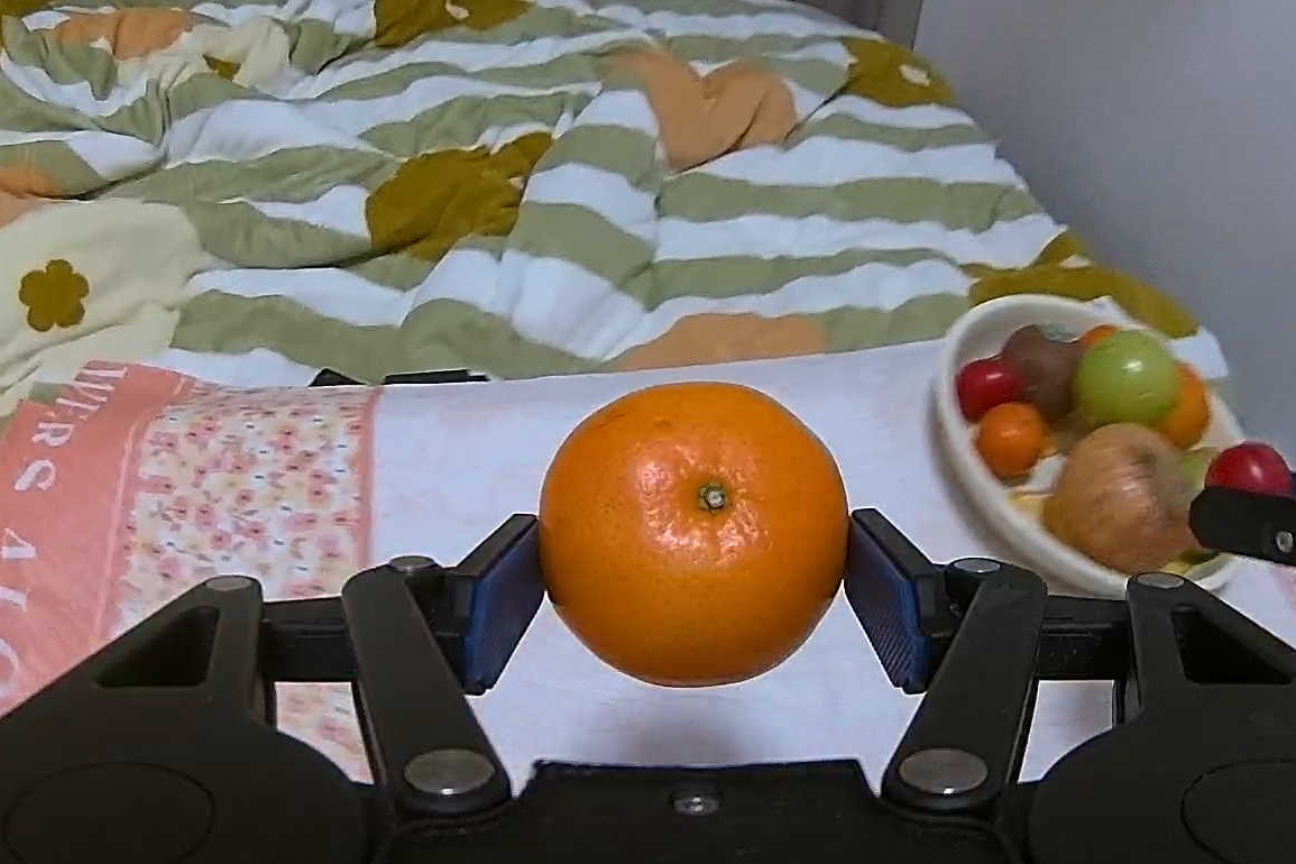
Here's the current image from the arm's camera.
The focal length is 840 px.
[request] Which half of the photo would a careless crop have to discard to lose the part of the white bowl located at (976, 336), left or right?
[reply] right
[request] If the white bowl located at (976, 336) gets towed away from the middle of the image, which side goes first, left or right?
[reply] right
